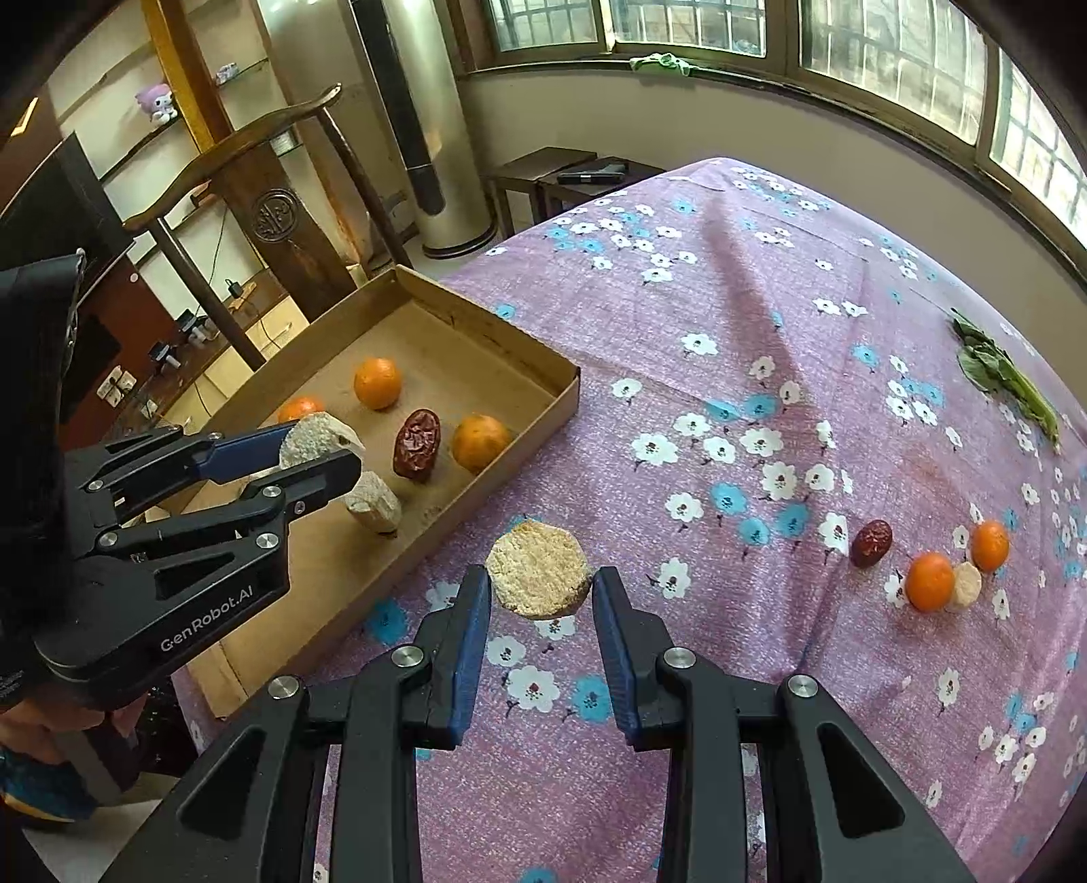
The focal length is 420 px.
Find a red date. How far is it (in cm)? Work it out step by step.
Pixel: (420, 433)
Edge pixels: (396, 439), (438, 449)
Size in the image = √((438 - 396)² + (449 - 439)²) = 43 px
Physical size ≈ 2.6 cm
Depth = focal length × physical size / size in the image = 420 × 2.6 / 43 = 25.4 cm
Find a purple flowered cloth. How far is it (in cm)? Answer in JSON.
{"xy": [775, 394], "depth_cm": 23.9}
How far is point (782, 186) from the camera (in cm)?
41.2
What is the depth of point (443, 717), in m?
0.066
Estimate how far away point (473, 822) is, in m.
0.152
